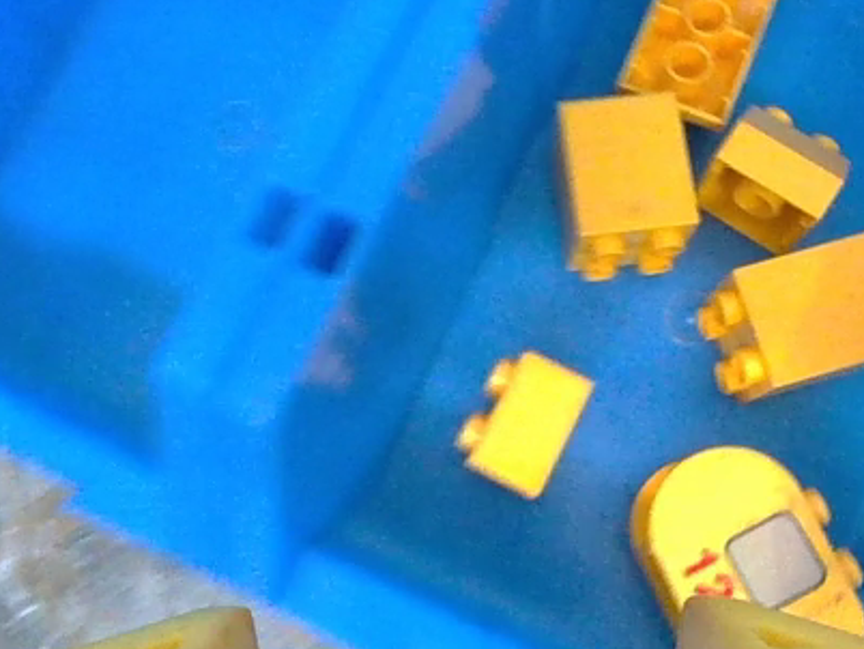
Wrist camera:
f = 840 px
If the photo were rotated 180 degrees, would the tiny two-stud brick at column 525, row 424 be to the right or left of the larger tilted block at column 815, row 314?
right
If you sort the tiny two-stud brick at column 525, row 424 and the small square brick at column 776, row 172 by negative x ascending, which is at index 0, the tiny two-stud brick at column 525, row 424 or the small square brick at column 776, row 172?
the small square brick
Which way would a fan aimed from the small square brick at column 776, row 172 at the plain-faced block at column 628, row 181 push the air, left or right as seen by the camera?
left
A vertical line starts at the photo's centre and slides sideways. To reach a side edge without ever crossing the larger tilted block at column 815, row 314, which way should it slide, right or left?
left
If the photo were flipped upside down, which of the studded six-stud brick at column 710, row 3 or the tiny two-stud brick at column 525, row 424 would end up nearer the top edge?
the tiny two-stud brick
